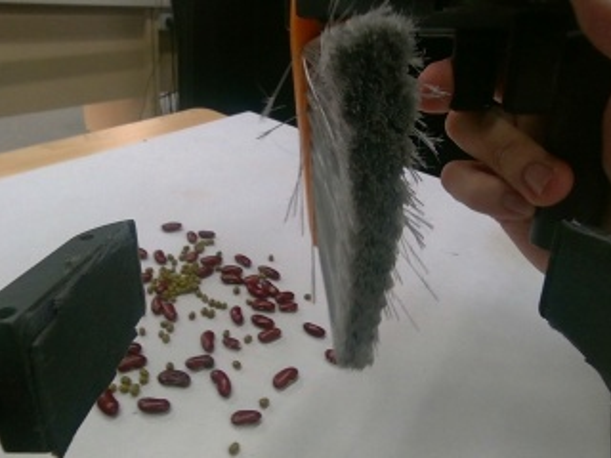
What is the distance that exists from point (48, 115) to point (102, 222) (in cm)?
143.3

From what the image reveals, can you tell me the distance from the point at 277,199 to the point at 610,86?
1.002 feet

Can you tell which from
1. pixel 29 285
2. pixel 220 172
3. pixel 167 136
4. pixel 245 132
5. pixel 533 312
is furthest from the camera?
pixel 245 132

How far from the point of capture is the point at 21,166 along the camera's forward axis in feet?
1.425

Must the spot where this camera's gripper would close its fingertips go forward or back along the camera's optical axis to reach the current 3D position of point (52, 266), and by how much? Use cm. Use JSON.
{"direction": "back", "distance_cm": 4.3}

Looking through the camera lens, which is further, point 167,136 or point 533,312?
point 167,136

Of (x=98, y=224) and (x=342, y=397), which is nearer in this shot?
(x=342, y=397)

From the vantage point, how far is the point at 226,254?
325 millimetres

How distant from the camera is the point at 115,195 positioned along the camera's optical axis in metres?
0.378

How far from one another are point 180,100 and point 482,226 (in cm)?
133.7

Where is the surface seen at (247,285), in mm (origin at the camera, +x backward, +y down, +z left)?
(-295, 40, 42)

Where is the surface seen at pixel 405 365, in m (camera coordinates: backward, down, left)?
(-0.255, 0.084, -0.061)

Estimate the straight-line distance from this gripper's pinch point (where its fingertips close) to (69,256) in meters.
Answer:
0.064

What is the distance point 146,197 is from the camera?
382mm

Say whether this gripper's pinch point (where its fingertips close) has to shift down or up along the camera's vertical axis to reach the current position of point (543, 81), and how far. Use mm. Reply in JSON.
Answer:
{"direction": "up", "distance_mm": 55}

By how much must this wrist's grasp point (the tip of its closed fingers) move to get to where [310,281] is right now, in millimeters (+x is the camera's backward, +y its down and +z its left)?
(-199, 33, 5)

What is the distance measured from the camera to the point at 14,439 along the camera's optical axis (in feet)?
0.191

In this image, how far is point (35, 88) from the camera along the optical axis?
4.554 feet

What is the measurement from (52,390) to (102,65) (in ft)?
5.773

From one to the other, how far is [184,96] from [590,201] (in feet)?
4.906

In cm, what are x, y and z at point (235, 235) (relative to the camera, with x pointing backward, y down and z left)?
(-34.9, 0.6, 5.9)

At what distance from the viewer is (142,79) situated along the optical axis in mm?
1672

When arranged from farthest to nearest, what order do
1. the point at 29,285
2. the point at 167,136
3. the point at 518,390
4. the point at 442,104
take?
1. the point at 167,136
2. the point at 518,390
3. the point at 442,104
4. the point at 29,285

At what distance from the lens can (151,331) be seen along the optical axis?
9.85 inches

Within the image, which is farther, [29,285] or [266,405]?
[266,405]

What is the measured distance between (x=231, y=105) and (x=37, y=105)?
72.0 cm

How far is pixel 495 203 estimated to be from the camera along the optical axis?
6.91 inches
